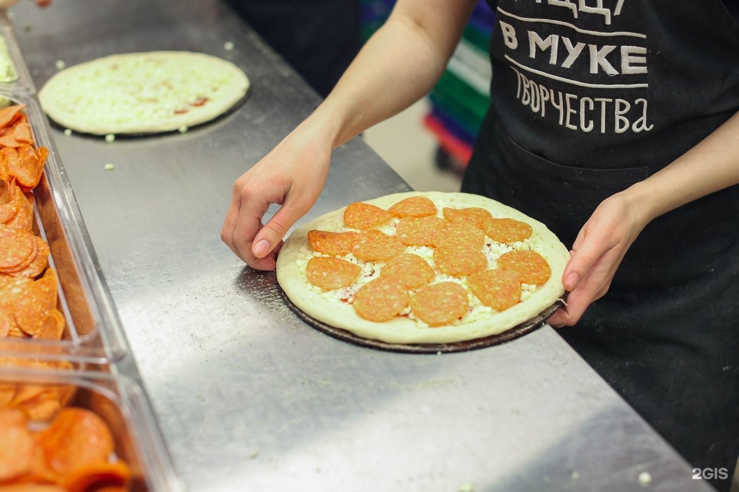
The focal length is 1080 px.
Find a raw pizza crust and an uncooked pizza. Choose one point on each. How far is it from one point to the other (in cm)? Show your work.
Raw pizza crust: at (407, 325), depth ≈ 107.1 cm
Uncooked pizza: at (424, 267), depth ≈ 113.7 cm
Difference in the image plane ≈ 5.9 cm
Depth difference = 113.7 − 107.1 = 6.6 cm
Total distance = √(difference in the image plane² + depth difference²) = √(5.9² + 6.6²) = 8.9 cm
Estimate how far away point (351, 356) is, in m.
1.057
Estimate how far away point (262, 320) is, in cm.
110.3
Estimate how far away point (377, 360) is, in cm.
105.1
